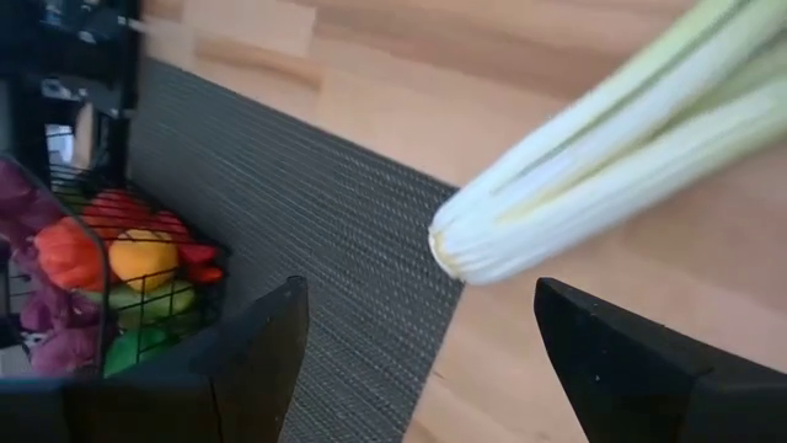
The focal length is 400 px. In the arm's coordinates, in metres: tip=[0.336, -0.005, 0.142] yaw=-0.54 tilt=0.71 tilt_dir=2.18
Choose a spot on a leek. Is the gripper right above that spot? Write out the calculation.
Leek: at (615, 185)
Where the gripper would land: (553, 246)
Offset right in the picture ≈ 0.026 m
Offset up in the picture ≈ 0.031 m
Picture right, in the arm's axes = (cos(yaw), sin(yaw)) = (cos(-0.54), sin(-0.54)) = (0.858, -0.514)
Picture up, in the arm's axes = (-sin(yaw), cos(yaw)) = (0.514, 0.858)
Move = offset right × picture right + offset up × picture up = 0.026 × (0.858, -0.514) + 0.031 × (0.514, 0.858) = (0.038, 0.013) m
New position = tip + move = (0.336, -0.005) + (0.038, 0.013) = (0.374, 0.008) m
Length of the move = √(0.038² + 0.013²) = 0.040 m
Lined up (within 0.02 m)? 0.040 ≥ 0.02, so no
